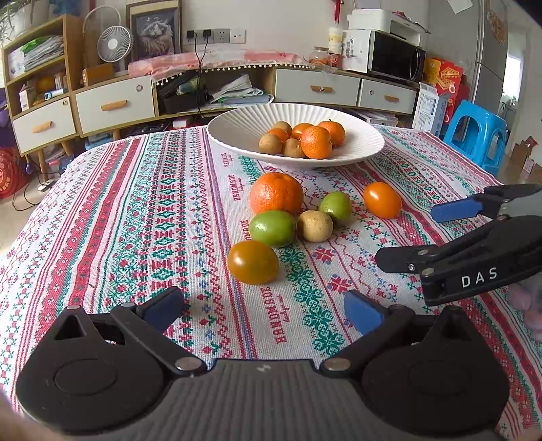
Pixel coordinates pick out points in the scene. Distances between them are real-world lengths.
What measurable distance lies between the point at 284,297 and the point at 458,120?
5.356 ft

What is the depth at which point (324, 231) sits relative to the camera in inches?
7.04

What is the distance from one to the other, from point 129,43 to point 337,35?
1.10m

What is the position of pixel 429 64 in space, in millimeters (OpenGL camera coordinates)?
(1080, 1089, -1102)

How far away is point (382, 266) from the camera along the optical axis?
0.16 meters

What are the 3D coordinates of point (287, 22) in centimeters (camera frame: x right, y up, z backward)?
(13.3, 114.3, -102.1)

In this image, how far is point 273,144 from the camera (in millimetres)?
259

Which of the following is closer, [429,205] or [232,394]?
[232,394]

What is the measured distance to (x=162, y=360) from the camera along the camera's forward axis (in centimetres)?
6.0

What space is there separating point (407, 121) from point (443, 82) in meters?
0.40

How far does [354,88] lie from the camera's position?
1106 millimetres

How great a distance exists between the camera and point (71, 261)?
0.16 meters

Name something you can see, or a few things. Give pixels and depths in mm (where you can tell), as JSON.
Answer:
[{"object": "white ribbed bowl", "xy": [359, 149]}, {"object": "large mandarin", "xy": [276, 193], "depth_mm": 187}, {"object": "brown round fruit", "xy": [315, 226], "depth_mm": 178}, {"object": "microwave", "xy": [395, 56], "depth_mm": 985}, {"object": "blue stool", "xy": [474, 134]}]

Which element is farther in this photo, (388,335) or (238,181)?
(238,181)

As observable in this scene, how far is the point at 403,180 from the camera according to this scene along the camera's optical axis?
0.932 feet

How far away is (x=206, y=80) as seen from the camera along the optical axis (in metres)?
1.00

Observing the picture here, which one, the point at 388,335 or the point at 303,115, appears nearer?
the point at 388,335

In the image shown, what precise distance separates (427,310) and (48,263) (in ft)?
0.98
